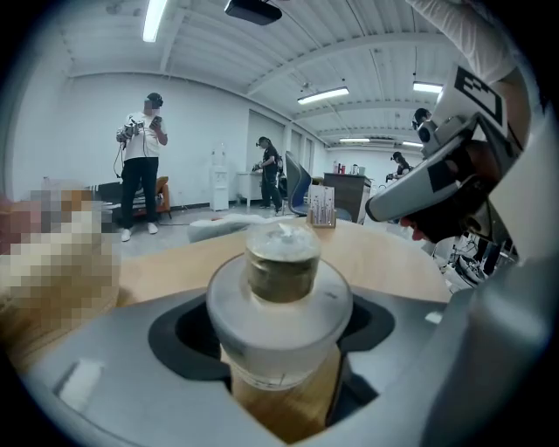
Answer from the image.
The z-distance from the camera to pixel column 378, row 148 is 4.33 m.
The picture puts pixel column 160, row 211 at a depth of 1.61 m.
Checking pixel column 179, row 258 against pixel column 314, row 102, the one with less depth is pixel column 179, row 258.
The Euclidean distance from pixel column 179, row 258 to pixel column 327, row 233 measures 0.40 m.
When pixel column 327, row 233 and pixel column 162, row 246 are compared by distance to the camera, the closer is pixel column 327, row 233.
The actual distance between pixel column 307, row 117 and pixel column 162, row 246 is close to 4.81 m.
